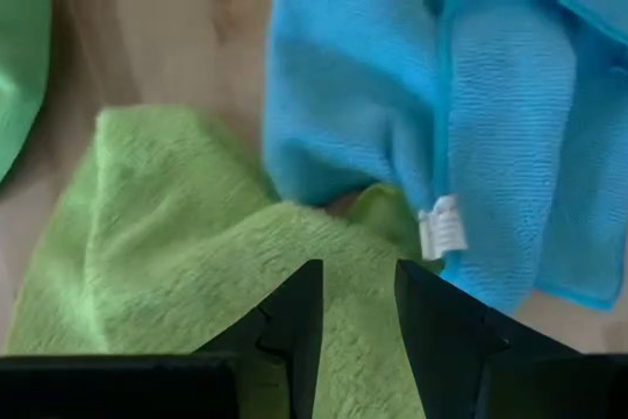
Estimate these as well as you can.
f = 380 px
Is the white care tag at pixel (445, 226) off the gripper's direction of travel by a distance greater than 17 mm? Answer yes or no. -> yes
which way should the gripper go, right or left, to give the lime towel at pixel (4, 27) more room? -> right
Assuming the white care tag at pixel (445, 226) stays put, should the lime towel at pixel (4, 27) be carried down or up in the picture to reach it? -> down
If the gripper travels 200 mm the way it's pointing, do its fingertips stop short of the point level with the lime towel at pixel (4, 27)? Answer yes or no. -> no
